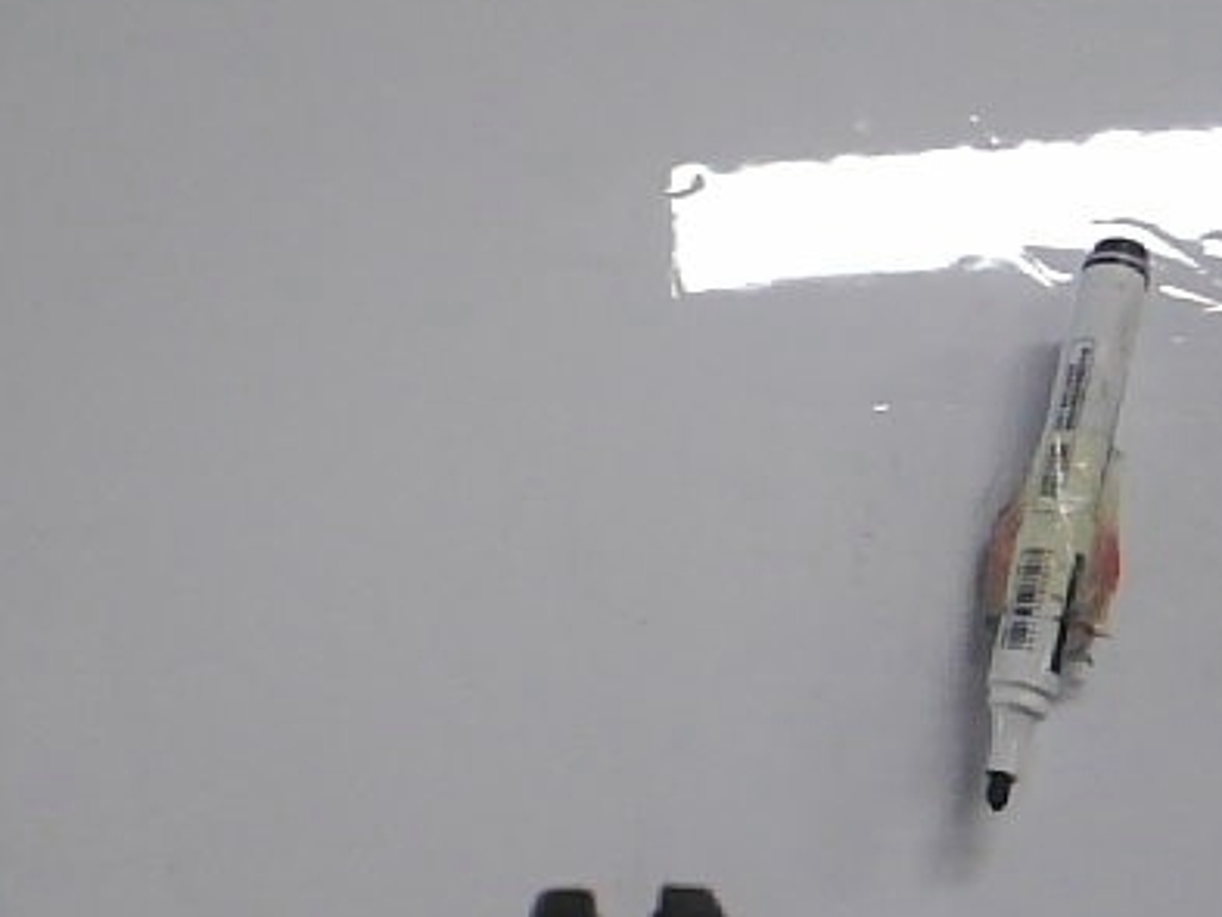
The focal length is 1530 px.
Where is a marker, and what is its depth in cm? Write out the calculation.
Location: (1052, 539)
Opposite edges: (1001, 518), (1112, 530)
Span in pixels = √((1112 − 1001)² + (530 − 518)²) = 112 px
Actual span ≈ 2.4 cm
Depth = focal length × actual span ÷ span in pixels = 1530 × 2.4 ÷ 112 = 32.8 cm
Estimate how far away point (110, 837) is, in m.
0.33
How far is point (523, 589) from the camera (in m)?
0.35
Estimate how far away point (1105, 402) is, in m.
0.35
